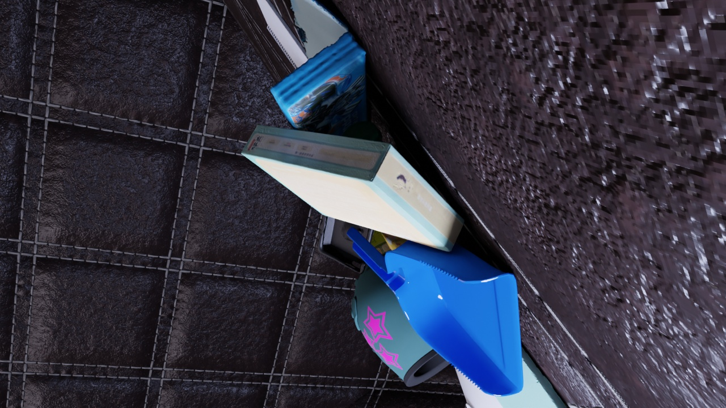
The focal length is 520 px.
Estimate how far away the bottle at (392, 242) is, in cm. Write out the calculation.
Edge pixels: (357, 122), (403, 243)
Real size ≈ 15.9 cm
Size in the image = √((403 - 357)² + (243 - 122)²) = 129 px
Distance from the camera = focal length × real size / size in the image = 520 × 15.9 / 129 = 64.1 cm
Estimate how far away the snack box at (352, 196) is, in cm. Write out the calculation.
Edge pixels: (243, 155), (462, 219)
Real size ≈ 22.9 cm
Size in the image = √((462 - 243)² + (219 - 155)²) = 228 px
Distance from the camera = focal length × real size / size in the image = 520 × 22.9 / 228 = 52.2 cm
